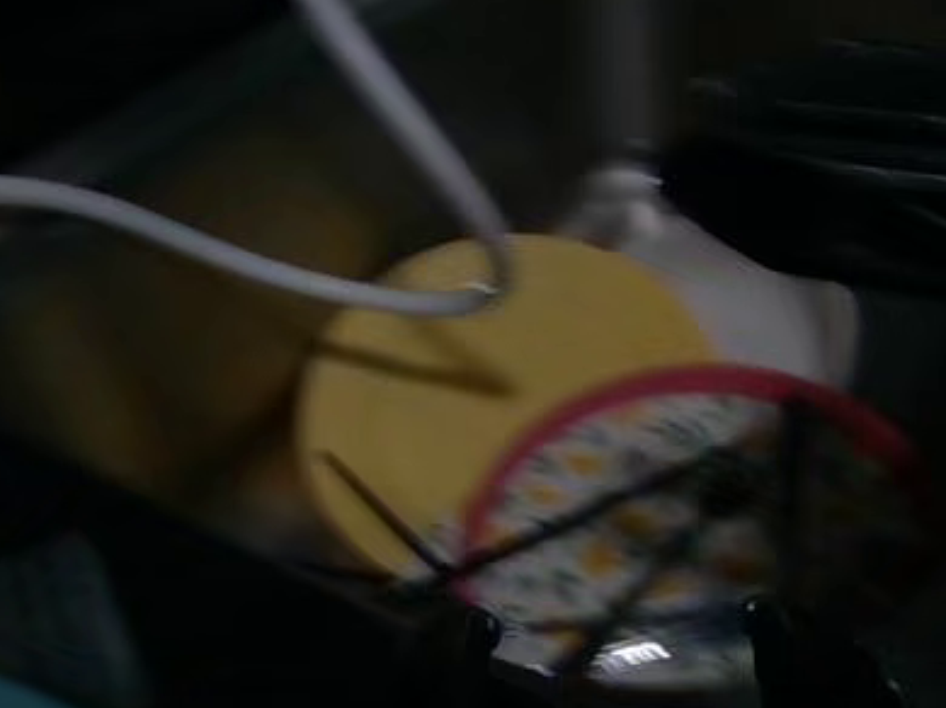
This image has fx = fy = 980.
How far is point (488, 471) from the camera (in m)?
0.450
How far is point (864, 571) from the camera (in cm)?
39.0
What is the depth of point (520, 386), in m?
0.498
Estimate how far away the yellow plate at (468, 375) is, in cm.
50.9
